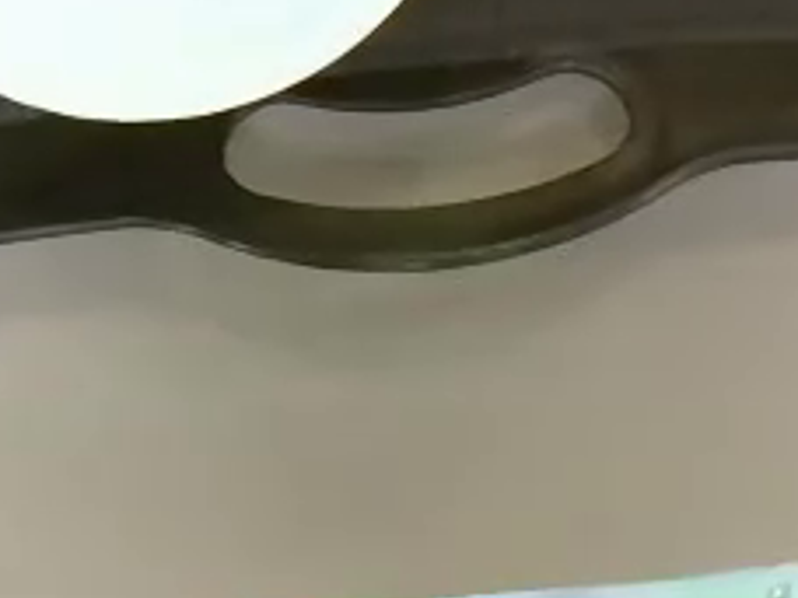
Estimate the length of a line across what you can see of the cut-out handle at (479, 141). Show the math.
True size ≈ 8.5 cm
Edges: (229, 167), (629, 127)
Size in the image = √((629 − 229)² + (167 − 127)²) = 402 px
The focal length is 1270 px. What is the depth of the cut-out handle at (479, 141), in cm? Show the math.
Depth = focal length × true size ÷ size in the image = 1270 × 8.5 ÷ 402 = 26.9 cm
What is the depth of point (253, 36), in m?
0.202
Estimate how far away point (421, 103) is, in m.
0.261
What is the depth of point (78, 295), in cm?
29.8
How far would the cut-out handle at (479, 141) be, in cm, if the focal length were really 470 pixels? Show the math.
Depth = focal length × true size ÷ size in the image = 470 × 8.5 ÷ 402 = 9.9 cm
